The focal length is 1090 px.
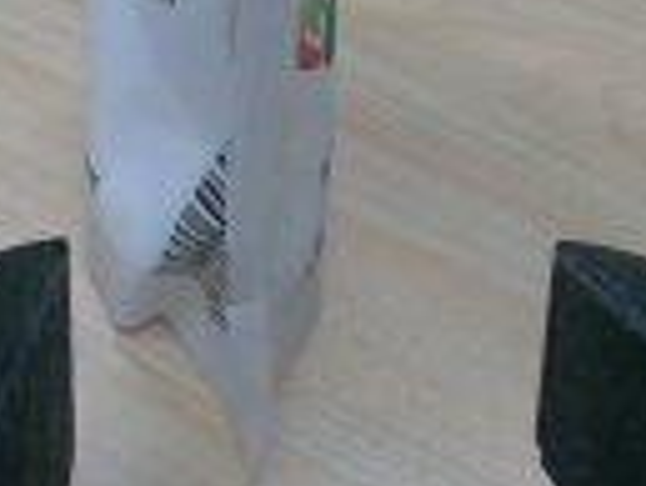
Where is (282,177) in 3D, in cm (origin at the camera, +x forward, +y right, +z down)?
(14.4, -0.6, -0.8)

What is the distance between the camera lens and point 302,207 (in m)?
0.157

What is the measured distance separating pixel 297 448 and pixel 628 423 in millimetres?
92

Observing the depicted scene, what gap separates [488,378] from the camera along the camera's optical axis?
18.9 cm

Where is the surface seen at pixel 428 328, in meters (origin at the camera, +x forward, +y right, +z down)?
(0.195, 0.018, 0.015)

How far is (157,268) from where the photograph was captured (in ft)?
0.564

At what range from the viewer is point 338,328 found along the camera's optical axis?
0.192 metres

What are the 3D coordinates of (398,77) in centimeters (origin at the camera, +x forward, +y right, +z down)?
(24.4, 1.6, -3.6)

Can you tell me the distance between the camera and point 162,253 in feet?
0.554

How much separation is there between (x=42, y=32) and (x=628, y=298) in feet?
0.600

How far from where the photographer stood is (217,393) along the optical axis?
0.177m

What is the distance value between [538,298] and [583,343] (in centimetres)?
10.9

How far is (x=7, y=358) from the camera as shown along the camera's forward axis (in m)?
0.077

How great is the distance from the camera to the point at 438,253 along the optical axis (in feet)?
0.683

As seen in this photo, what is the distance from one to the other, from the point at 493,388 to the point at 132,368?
0.200ft

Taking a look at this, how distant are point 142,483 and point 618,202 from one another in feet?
0.371

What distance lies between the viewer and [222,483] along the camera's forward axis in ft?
0.552
